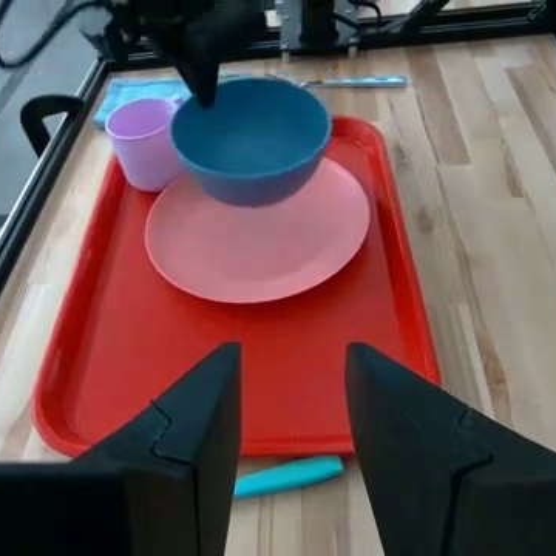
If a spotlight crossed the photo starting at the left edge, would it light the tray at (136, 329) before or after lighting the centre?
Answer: before
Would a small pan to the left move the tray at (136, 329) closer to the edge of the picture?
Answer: no
